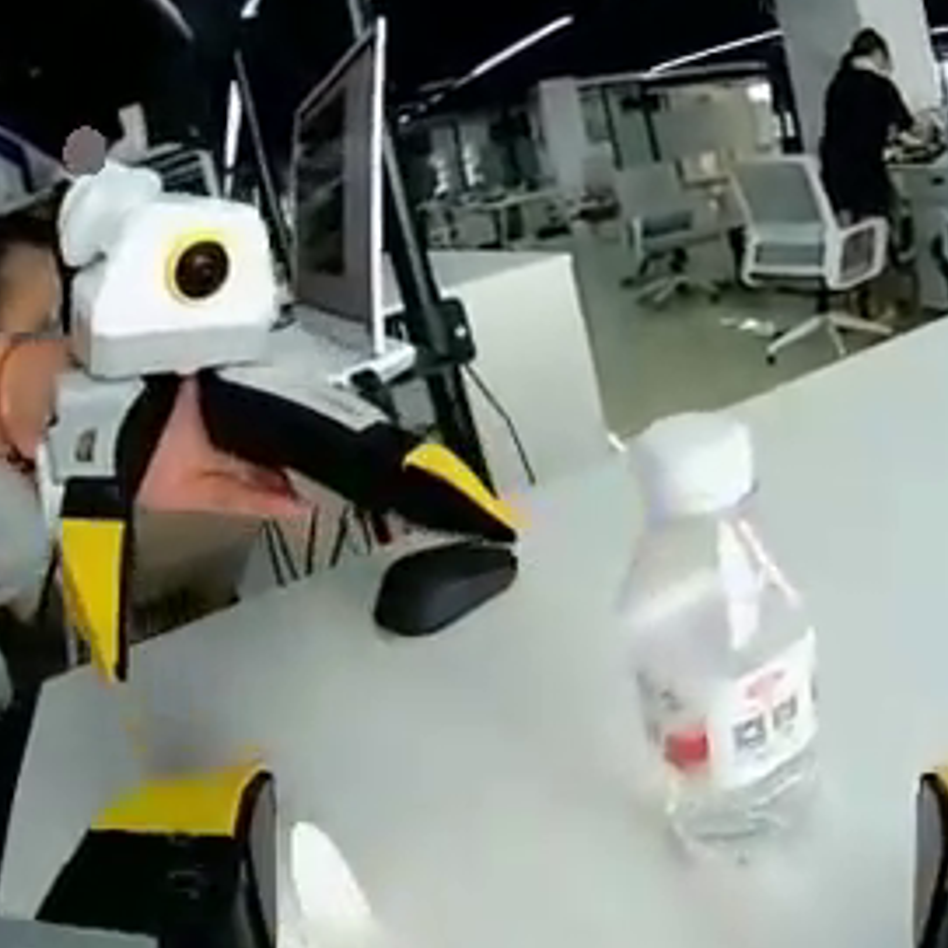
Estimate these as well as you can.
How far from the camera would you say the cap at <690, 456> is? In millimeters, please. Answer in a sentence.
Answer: The distance from the camera to the cap at <690, 456> comes out to 189 mm.
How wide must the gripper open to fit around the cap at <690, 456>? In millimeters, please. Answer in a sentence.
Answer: To grasp the cap at <690, 456>, the gripper must open about 32 mm.
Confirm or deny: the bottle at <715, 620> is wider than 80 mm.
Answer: Nope
